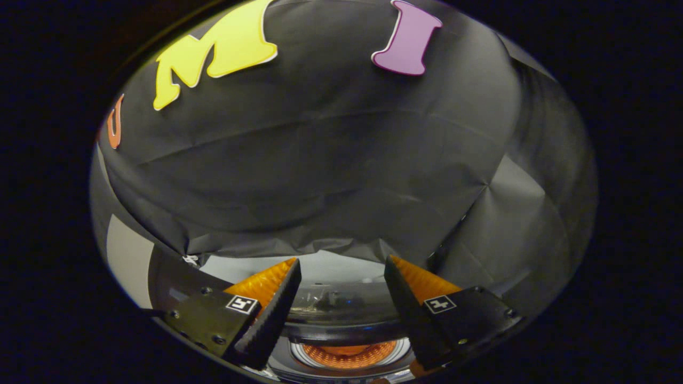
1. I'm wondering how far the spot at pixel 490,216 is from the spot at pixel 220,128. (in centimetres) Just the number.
80.3
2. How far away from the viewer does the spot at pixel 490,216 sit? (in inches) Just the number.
15.7
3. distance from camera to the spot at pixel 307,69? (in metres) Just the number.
0.230
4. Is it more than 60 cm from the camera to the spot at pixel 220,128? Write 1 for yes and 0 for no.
0
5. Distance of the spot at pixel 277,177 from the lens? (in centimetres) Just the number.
44.5
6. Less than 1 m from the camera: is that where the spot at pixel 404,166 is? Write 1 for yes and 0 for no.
1
